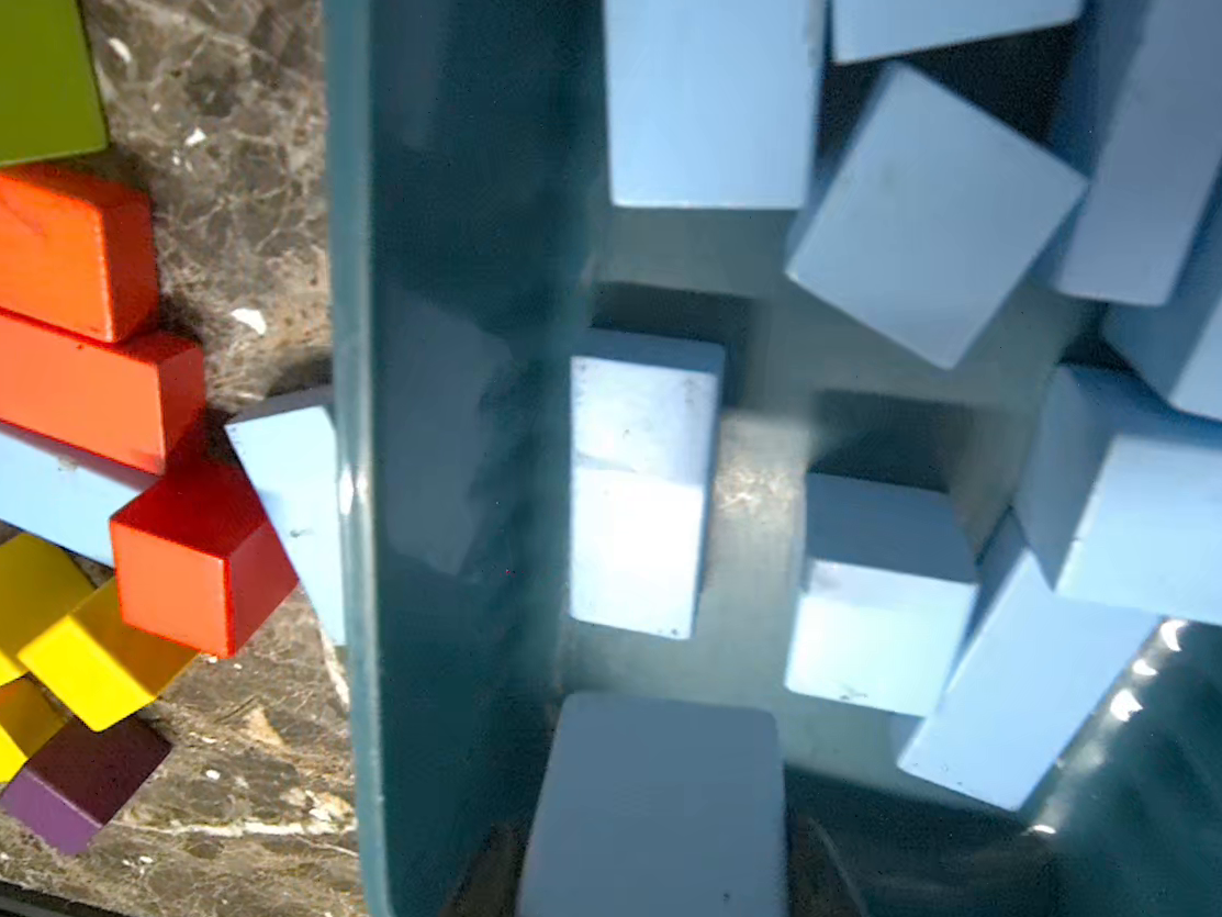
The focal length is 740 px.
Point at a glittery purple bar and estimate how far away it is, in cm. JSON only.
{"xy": [89, 771], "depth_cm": 23.1}
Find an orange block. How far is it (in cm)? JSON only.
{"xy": [30, 236], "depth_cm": 15.7}
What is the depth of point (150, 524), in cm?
17.0
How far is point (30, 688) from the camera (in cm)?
25.1
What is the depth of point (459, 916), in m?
0.076
